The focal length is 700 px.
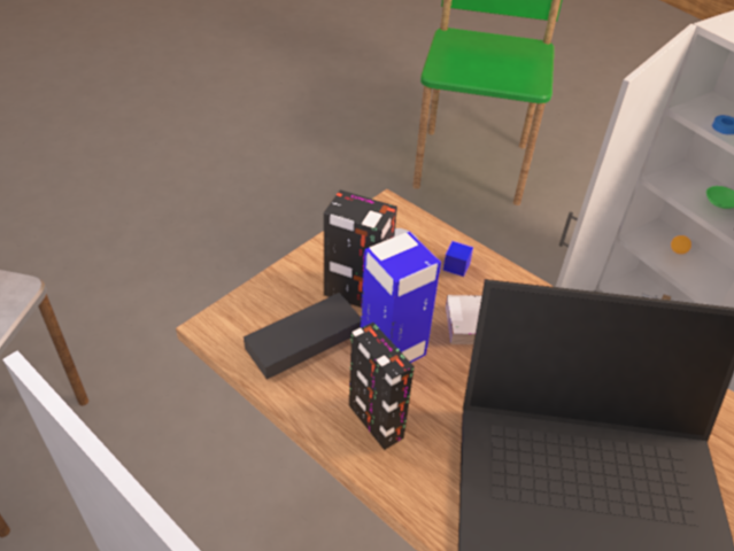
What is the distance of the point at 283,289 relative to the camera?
3.923 feet

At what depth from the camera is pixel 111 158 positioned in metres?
2.725

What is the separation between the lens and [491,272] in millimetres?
1247

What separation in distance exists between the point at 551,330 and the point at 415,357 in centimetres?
23.1

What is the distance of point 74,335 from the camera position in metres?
2.096

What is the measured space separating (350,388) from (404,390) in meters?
0.115

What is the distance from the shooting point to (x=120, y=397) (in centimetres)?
194.9

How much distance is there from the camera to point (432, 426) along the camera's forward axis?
3.337 ft

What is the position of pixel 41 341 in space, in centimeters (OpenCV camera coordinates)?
(-96.2, 19.5, 207.6)

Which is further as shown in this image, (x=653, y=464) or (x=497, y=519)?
(x=653, y=464)

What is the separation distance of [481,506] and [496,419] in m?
0.139

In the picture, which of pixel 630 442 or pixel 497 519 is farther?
pixel 630 442

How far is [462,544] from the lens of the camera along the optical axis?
0.884 meters

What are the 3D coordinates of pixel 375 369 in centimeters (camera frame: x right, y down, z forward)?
(1.0, 11.9, 90.1)

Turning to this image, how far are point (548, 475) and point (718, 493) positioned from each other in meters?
0.225

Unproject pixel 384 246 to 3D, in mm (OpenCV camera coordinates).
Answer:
(24, -41, 983)

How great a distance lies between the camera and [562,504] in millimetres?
927

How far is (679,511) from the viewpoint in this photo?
929 mm

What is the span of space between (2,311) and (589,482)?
1.270 metres

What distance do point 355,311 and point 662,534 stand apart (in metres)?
0.526
